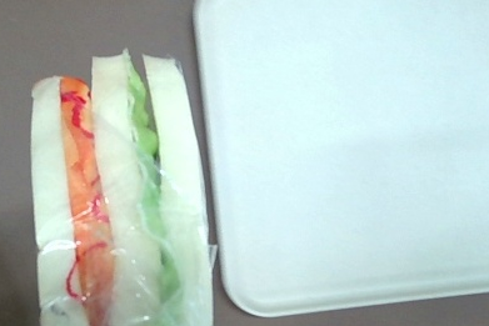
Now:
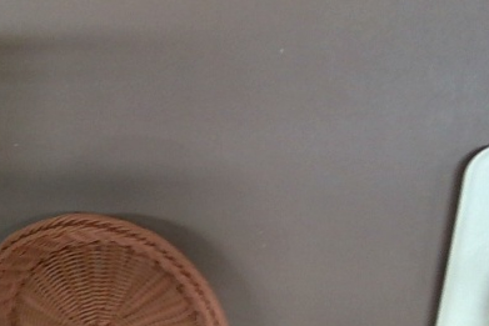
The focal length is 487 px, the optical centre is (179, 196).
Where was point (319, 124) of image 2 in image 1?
[17, 0]
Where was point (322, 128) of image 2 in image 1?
[21, 3]
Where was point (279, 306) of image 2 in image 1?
[26, 245]
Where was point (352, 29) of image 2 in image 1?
out of view
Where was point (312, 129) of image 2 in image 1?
[10, 8]
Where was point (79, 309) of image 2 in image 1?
out of view
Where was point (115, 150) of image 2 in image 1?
out of view
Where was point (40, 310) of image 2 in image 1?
out of view
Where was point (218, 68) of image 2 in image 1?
out of view
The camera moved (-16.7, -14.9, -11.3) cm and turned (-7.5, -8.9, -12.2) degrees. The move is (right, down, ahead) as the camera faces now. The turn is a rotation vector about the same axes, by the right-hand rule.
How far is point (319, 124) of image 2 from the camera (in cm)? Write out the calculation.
Match in image 1: (17, 0)
Lens distortion: small
With the camera's turn undone = (17, 0) rotated by (7.5, 8.9, 12.2) degrees = (142, -94)
Parallax in y = -94 - 124 = -218 px
Pixels from centre = -94 - 196 = -290 px
Depth = (focal length * move down - pixels from centre * move ahead) / parallax = (487 * (-14.9) - (-290) * (-11.3)) / (-218) = (-7256.3 - 3277) / (-218) = -10533.3 / (-218) = 48.3 cm
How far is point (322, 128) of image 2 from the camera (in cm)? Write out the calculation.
Match in image 1: (21, 3)
Lens distortion: small
With the camera's turn undone = (21, 3) rotated by (7.5, 8.9, 12.2) degrees = (145, -90)
Parallax in y = -90 - 128 = -218 px
Pixels from centre = -90 - 196 = -286 px
Depth = (focal length * move down - pixels from centre * move ahead) / parallax = (487 * (-14.9) - (-286) * (-11.3)) / (-218) = (-7256.3 - 3231.8) / (-218) = -10488.1 / (-218) = 48.1 cm
